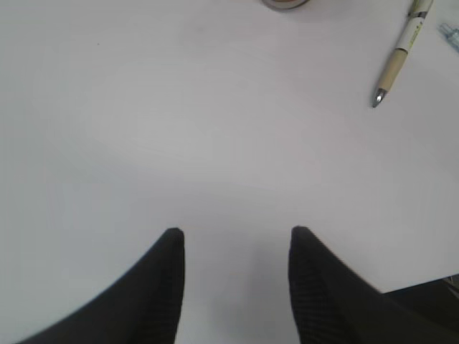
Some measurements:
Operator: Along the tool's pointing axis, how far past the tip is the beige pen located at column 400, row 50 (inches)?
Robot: Around 8.6 inches to go.
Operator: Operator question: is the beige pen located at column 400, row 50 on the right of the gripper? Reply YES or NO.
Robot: YES
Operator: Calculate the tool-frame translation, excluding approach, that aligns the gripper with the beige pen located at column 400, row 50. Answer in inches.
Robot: The gripper should go 5.6 inches to the right and 2.0 inches up.
